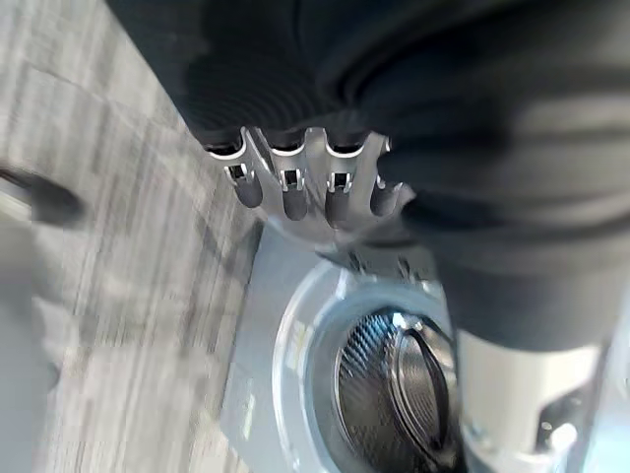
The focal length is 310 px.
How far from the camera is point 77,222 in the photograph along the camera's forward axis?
52.2cm

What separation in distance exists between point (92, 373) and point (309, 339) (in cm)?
41.0

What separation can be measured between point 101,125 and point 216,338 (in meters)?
0.480

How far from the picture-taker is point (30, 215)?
0.480 metres

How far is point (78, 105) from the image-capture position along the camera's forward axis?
50.2 centimetres

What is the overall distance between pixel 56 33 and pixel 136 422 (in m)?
0.711

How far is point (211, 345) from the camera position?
2.350ft

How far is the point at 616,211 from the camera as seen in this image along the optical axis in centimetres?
4.8

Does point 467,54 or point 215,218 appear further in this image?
point 215,218

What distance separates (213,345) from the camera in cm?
71.8

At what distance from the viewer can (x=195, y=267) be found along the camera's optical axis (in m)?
0.670

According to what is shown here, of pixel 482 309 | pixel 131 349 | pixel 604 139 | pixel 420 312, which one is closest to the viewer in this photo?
pixel 604 139

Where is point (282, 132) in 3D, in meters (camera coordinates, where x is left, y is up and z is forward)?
(0.015, 0.047, 0.117)

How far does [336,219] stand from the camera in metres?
0.183

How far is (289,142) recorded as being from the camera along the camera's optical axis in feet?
0.426

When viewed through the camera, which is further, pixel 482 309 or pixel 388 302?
pixel 388 302

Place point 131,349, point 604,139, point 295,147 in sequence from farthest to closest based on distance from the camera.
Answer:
point 131,349
point 295,147
point 604,139

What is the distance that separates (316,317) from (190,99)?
0.498 m

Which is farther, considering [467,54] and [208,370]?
[208,370]

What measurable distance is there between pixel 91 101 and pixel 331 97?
62.8 centimetres

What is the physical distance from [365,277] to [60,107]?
1.825 ft

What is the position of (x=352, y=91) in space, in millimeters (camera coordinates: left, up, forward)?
(-7, 35, 65)

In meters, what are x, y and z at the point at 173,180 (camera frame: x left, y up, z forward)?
(0.297, 0.150, 0.617)
